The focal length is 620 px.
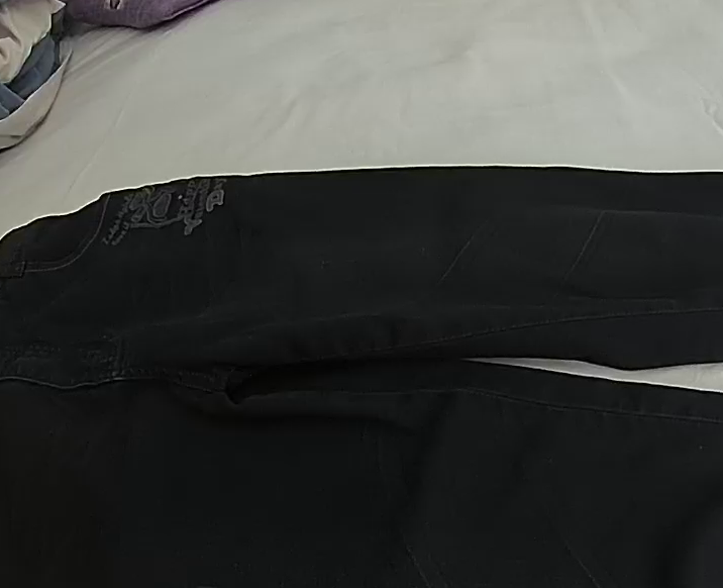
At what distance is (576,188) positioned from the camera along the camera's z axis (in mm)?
471

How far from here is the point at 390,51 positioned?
0.735 meters

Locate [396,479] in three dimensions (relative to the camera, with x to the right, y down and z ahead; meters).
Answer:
(0.016, 0.093, 0.301)

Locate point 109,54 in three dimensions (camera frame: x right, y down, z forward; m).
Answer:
(-0.448, -0.421, 0.955)

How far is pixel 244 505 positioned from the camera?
0.989 feet

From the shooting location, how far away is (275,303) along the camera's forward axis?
1.316 ft

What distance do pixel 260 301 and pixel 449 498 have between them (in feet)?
0.614

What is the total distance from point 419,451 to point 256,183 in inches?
11.45

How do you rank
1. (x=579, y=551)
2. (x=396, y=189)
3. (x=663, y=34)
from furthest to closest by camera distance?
1. (x=663, y=34)
2. (x=396, y=189)
3. (x=579, y=551)

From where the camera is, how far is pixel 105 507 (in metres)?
0.307

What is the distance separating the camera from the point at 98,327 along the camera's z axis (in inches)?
15.92

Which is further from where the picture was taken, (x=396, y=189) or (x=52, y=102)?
(x=52, y=102)

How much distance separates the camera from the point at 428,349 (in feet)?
1.147

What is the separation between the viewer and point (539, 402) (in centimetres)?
32.1

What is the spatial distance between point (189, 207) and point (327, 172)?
0.119m

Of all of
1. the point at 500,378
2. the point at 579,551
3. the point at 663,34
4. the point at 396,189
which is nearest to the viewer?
the point at 579,551

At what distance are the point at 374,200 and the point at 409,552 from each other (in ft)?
0.935

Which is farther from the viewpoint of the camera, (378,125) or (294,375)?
(378,125)

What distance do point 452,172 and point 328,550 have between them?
329 mm

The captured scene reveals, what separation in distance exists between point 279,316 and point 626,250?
0.240 metres

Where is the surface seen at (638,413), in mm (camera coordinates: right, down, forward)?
(150, 63, 307)

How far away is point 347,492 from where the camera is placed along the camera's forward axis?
300 millimetres
